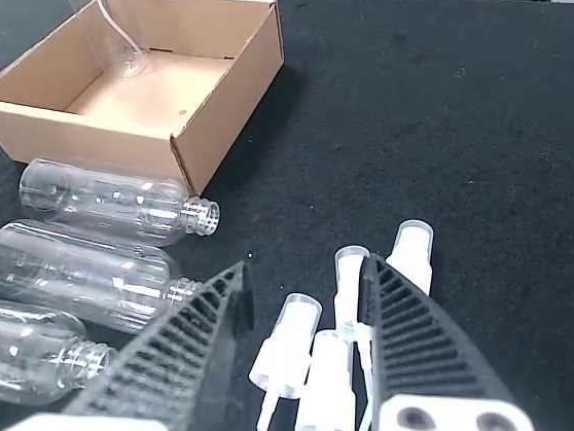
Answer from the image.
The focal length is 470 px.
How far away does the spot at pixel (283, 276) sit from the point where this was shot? 23.3 cm
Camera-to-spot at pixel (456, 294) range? 21.6 cm
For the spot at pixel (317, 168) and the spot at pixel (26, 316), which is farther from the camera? The spot at pixel (317, 168)
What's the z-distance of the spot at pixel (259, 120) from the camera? 30.6 cm
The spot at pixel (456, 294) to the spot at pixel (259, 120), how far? 16.4 cm
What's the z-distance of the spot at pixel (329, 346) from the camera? 20.0 cm
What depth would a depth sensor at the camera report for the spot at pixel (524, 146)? 26.5 cm
